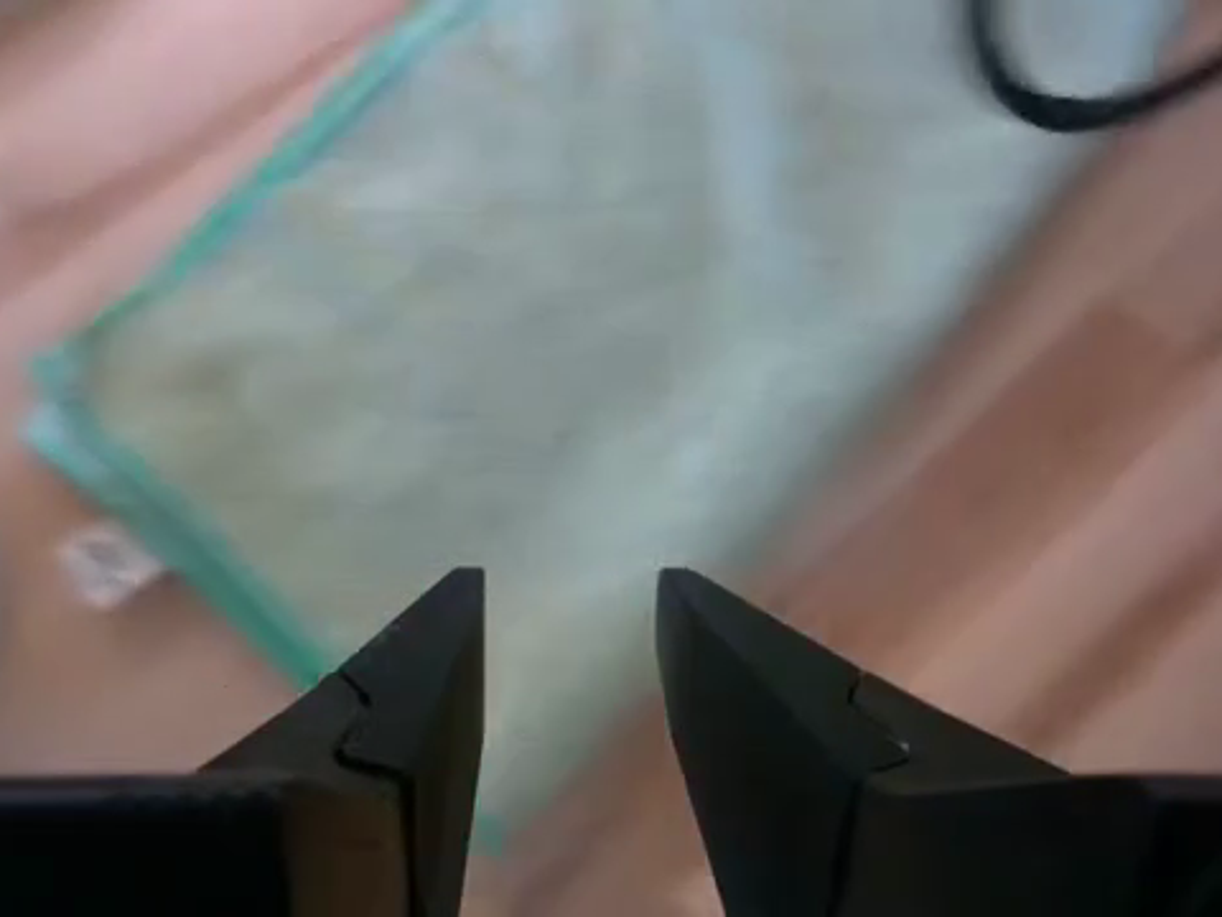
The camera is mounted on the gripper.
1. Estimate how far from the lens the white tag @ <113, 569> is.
Approximately 240mm
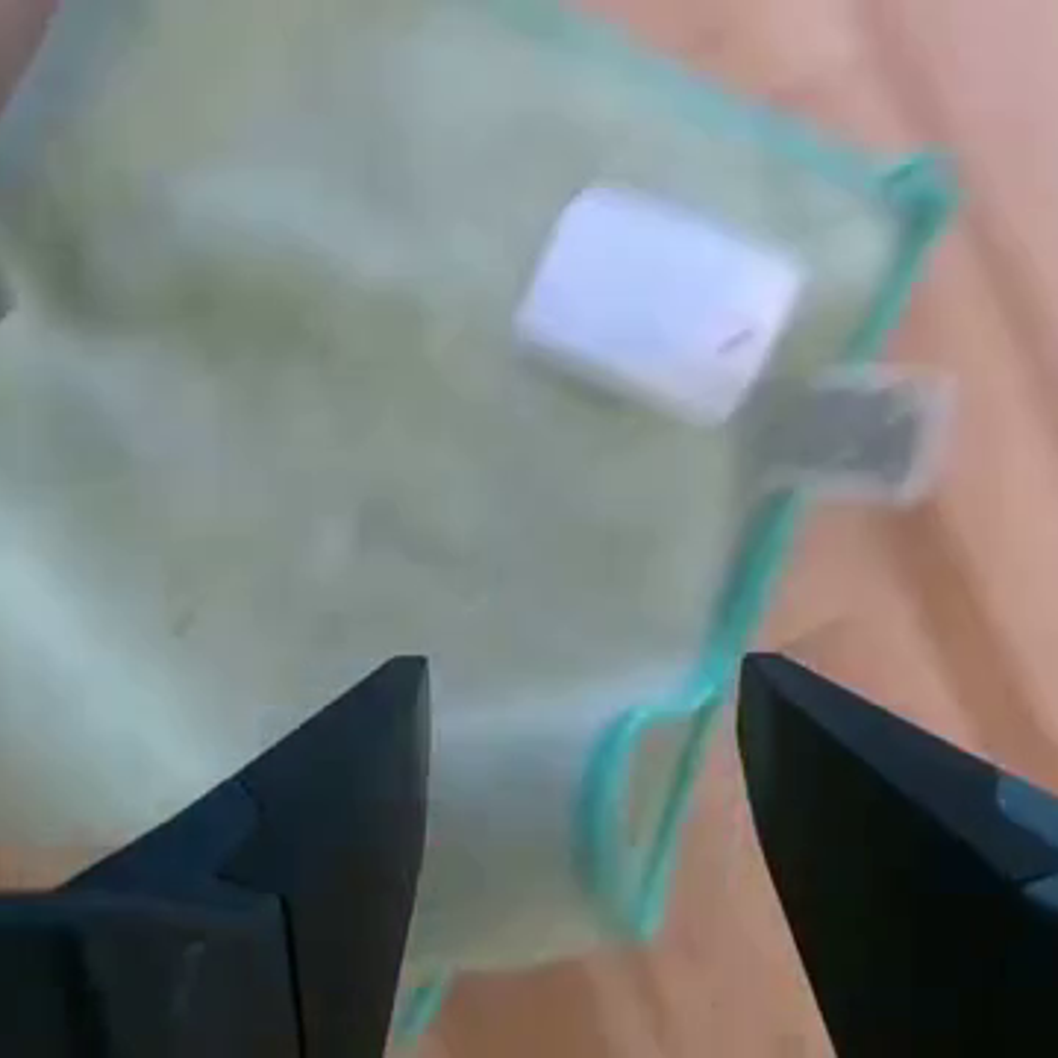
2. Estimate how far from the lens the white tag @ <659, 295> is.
Approximately 207mm
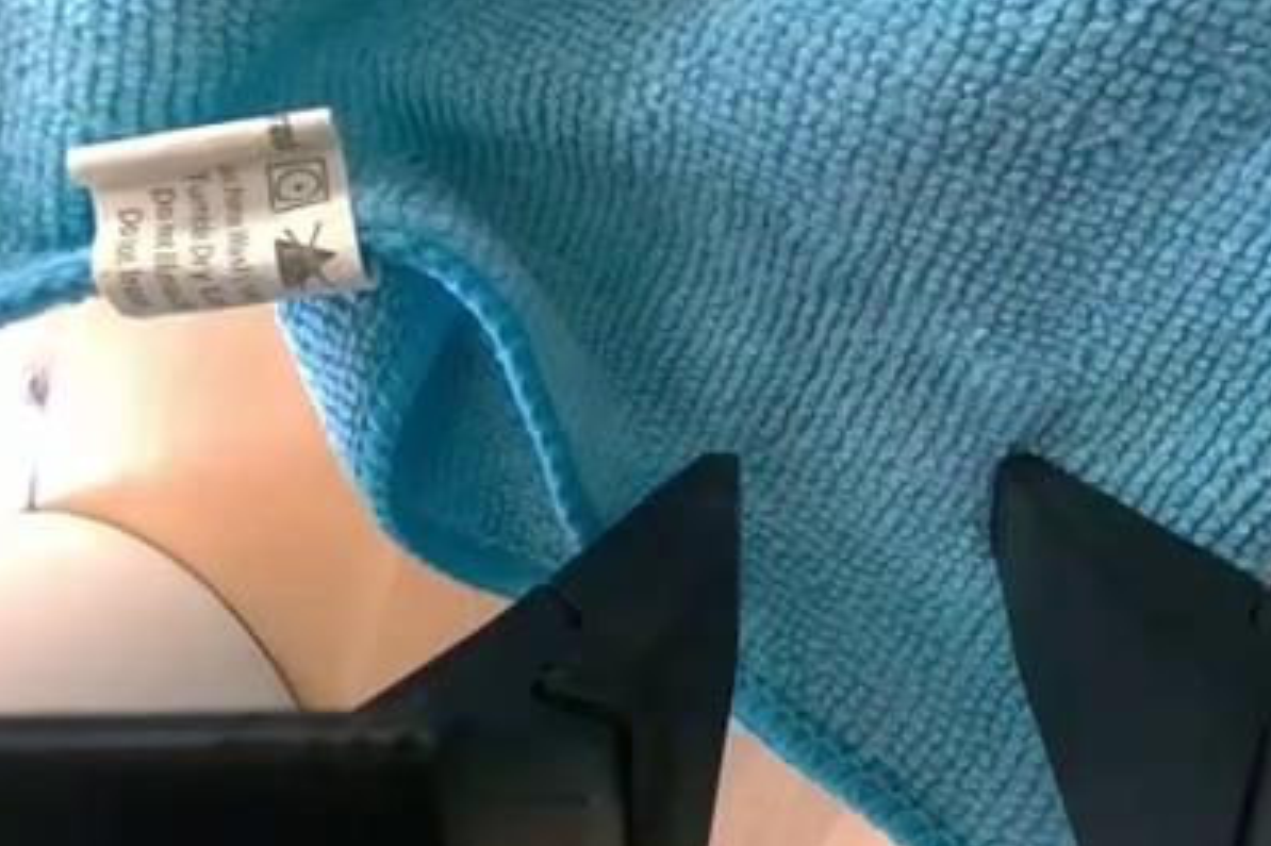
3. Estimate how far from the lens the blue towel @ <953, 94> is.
Approximately 97mm
